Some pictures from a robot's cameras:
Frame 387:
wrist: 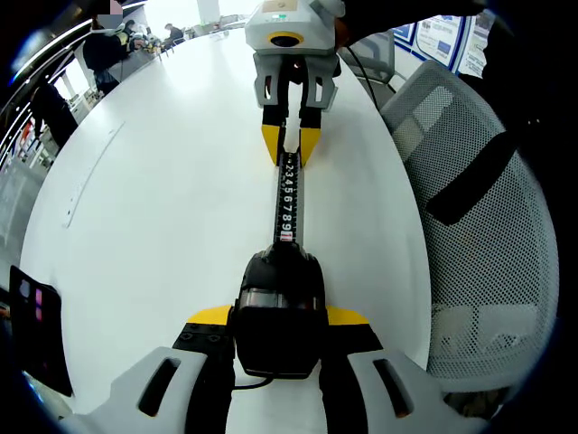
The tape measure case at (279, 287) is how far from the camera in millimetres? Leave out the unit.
78

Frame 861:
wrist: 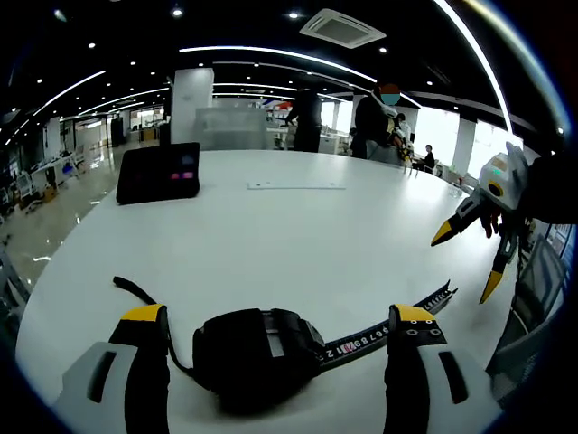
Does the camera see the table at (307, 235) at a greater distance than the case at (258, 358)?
Yes.

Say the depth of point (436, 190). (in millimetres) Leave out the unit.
868

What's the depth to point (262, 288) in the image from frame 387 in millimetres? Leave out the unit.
77

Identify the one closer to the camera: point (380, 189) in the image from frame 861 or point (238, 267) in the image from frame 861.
point (238, 267) in the image from frame 861

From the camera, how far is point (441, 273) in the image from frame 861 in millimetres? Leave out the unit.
258

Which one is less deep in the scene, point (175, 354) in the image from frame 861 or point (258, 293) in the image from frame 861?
point (175, 354) in the image from frame 861

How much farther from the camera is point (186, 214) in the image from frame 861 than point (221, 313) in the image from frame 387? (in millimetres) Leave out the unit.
263

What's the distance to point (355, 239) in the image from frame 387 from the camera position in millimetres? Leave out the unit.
186

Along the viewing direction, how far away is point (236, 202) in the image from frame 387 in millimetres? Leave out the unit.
204

